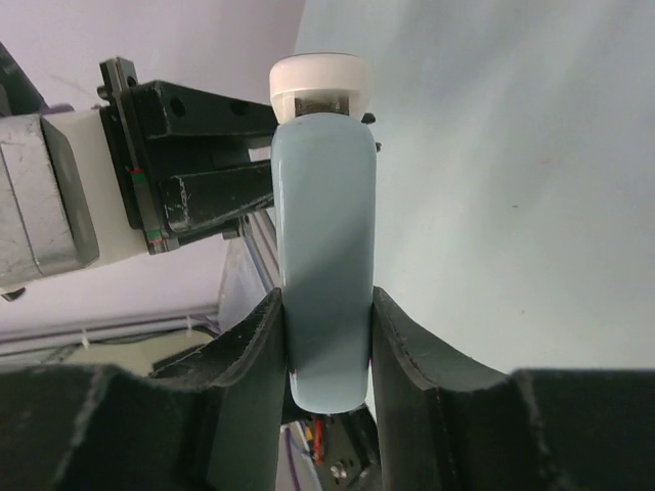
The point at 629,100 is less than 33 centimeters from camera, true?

yes

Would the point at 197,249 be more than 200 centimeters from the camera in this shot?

no

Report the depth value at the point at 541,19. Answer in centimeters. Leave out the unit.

19.8

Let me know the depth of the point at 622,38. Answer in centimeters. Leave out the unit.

16.8

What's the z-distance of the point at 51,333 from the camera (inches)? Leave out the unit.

24.7

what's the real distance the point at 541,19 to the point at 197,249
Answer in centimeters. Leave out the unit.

57.4

